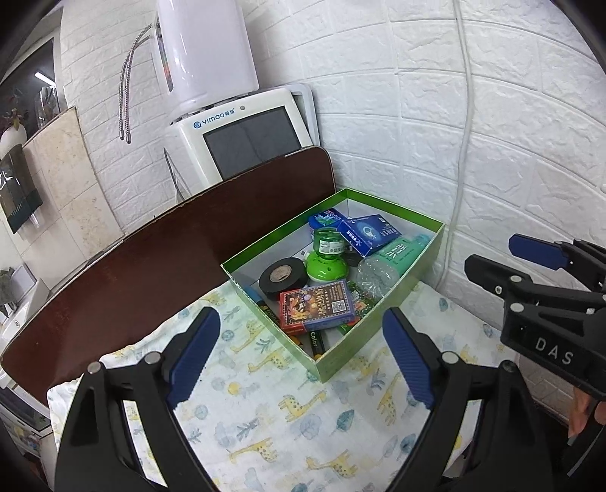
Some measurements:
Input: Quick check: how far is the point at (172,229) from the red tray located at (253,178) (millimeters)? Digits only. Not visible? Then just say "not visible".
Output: not visible
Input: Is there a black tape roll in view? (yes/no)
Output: yes
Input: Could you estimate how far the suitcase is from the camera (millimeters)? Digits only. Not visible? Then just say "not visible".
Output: not visible
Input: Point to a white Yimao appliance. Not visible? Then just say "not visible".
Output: (242,140)
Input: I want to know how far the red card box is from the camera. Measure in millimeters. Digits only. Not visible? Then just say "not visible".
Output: 273
